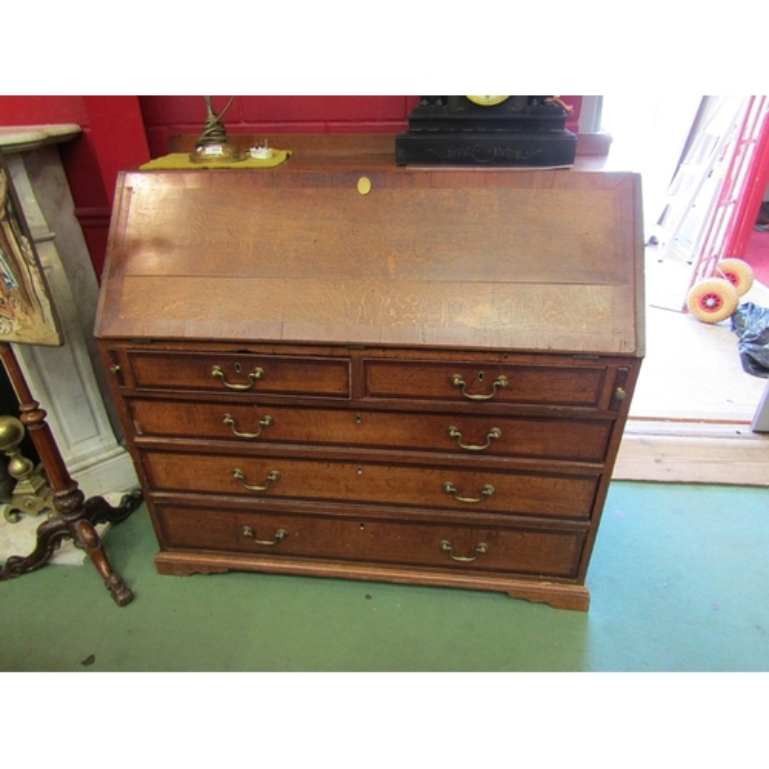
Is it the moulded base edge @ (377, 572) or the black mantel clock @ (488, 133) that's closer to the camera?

black mantel clock

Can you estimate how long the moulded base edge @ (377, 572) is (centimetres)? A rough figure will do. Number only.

116

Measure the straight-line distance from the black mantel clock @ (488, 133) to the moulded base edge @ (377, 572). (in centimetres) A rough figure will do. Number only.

112

